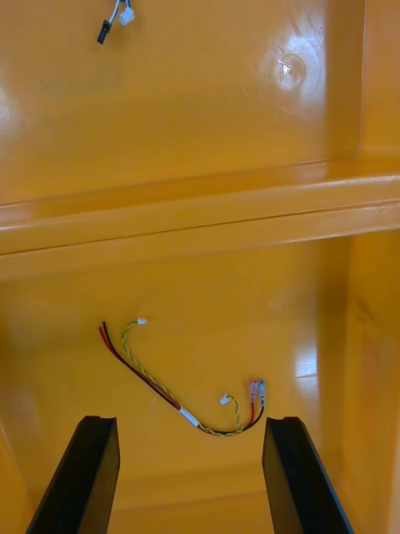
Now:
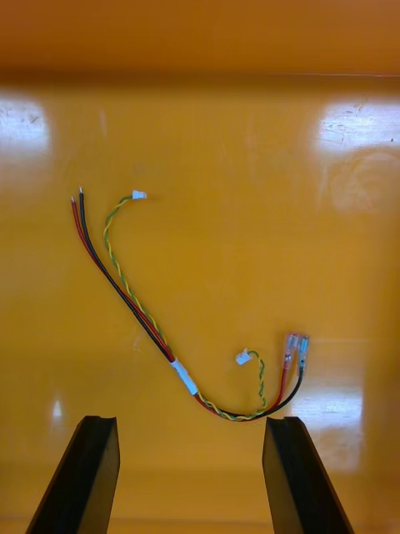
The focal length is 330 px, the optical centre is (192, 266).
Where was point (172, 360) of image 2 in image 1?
[179, 408]
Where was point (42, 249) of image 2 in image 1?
[83, 357]
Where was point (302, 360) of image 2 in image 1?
[262, 396]
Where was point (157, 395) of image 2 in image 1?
[172, 430]
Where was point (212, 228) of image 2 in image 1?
[191, 328]
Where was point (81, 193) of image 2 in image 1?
[103, 322]
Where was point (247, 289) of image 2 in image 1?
[220, 359]
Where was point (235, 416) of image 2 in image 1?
[225, 434]
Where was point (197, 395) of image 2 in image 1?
[198, 425]
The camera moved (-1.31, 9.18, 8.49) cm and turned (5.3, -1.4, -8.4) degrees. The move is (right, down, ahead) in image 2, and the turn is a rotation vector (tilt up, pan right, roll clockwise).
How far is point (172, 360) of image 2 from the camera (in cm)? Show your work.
Match in image 1: (179, 408)
Lens distortion: small
Without the rotation = (179, 408) rotated by (-5.3, 1.4, 8.4) degrees = (163, 442)
Shift in y = 442 - 360 = 82 px
Pixels from centre = 442 - 266 = 176 px
Depth = (focal length × move down - pixels from centre × move ahead) / shift = (330 × 9.18 - 176 × 8.49) / 82 = (3029.4 - 1494.24) / 82 = 1535.16 / 82 = 18.7 cm
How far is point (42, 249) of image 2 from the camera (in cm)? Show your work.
Match in image 1: (83, 357)
Lens distortion: small
Without the rotation = (83, 357) rotated by (-5.3, 1.4, 8.4) degrees = (74, 373)
Shift in y = 373 - 249 = 124 px
Pixels from centre = 373 - 266 = 107 px
Depth = (focal length × move down - pixels from centre × move ahead) / shift = (330 × 9.18 - 107 × 8.49) / 124 = (3029.4 - 908.43) / 124 = 2120.97 / 124 = 17.1 cm
